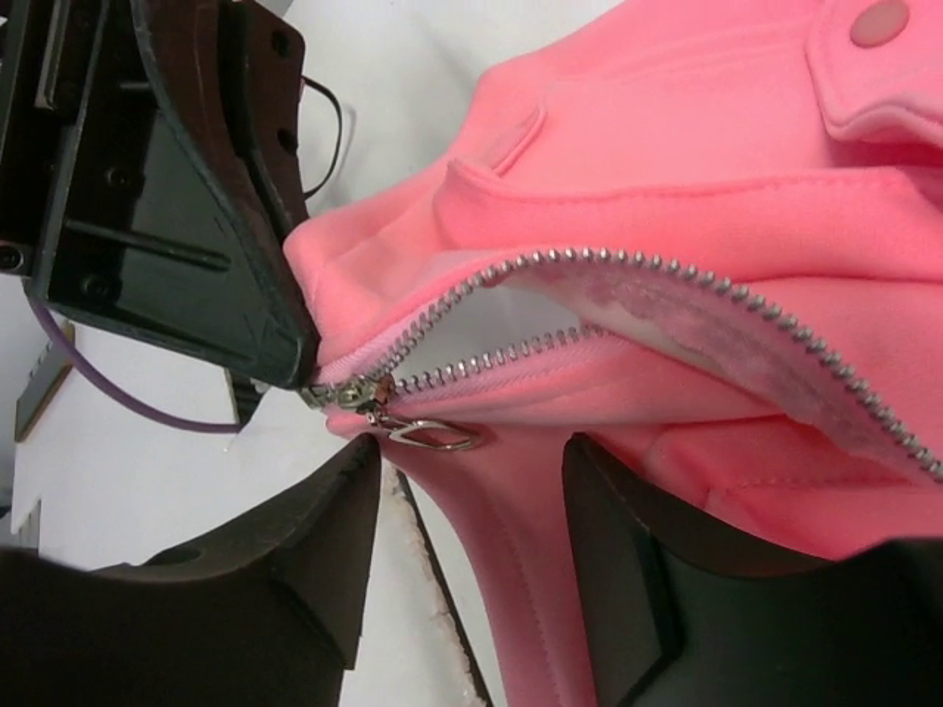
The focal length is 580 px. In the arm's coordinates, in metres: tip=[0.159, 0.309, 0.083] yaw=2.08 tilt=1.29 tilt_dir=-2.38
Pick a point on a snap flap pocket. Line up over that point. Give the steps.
Snap flap pocket: pixel (886, 33)
Spot straight below the gripper: (471, 448)
Gap right in the image: about 0.108 m
Gap up in the image: about 0.109 m
Image right, in the arm's axes = (cos(yaw), sin(yaw)) = (cos(2.08), sin(2.08)) = (-0.487, 0.873)
Image up, in the arm's axes = (-sin(yaw), cos(yaw)) = (-0.873, -0.487)
Move = gap right * image right + gap up * image up = 0.108 * (-0.487, 0.873) + 0.109 * (-0.873, -0.487) = (-0.148, 0.041) m
Target = tip + move = (0.159, 0.309) + (-0.148, 0.041) = (0.011, 0.350) m
Distance to move = sqrt((-0.148)^2 + 0.041^2) = 0.154 m
Lined up before moving (within 0.02 m)? 0.154 >= 0.02, so no
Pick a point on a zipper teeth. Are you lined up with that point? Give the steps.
Zipper teeth: pixel (705, 280)
Spot straight below the gripper: (471, 448)
Gap right in the image: about 0.071 m
Gap up in the image: about 0.014 m
Image right, in the arm's axes = (cos(yaw), sin(yaw)) = (cos(2.08), sin(2.08)) = (-0.487, 0.873)
Image up, in the arm's axes = (-sin(yaw), cos(yaw)) = (-0.873, -0.487)
Move = gap right * image right + gap up * image up = 0.071 * (-0.487, 0.873) + 0.014 * (-0.873, -0.487) = (-0.047, 0.055) m
Target = tip + move = (0.159, 0.309) + (-0.047, 0.055) = (0.112, 0.364) m
Distance to move = sqrt((-0.047)^2 + 0.055^2) = 0.072 m
Lined up (within 0.02 m)? 0.072 >= 0.02, so no
